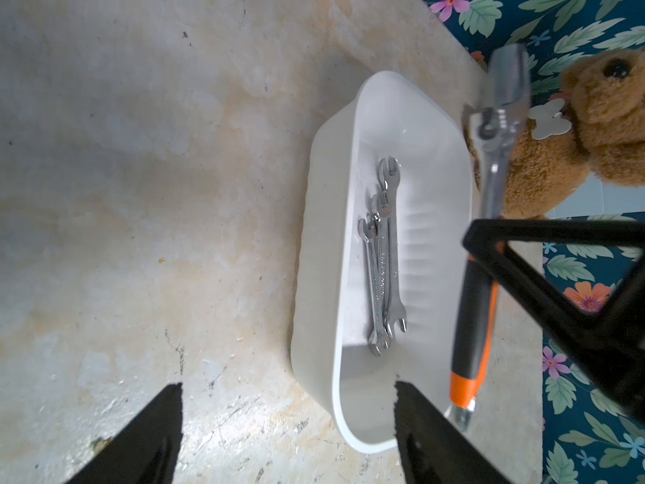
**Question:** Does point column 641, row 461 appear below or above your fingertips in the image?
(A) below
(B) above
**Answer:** A

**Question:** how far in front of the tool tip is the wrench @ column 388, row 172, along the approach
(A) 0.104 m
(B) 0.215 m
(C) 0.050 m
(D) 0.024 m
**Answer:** B

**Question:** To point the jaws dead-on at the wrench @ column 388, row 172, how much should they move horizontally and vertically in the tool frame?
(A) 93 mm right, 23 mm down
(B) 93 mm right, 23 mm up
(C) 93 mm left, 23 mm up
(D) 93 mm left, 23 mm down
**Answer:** B

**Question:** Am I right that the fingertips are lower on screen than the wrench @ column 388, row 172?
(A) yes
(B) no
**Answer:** A

